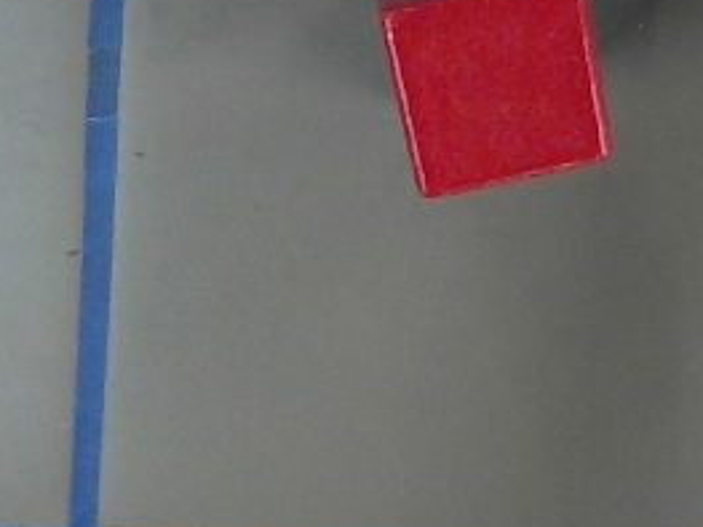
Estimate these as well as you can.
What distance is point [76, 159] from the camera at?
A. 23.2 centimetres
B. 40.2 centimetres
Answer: B
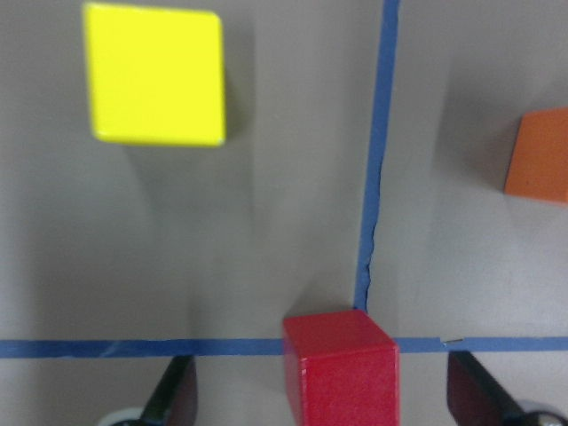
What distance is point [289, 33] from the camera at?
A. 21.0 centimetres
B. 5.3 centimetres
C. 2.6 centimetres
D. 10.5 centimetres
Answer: A
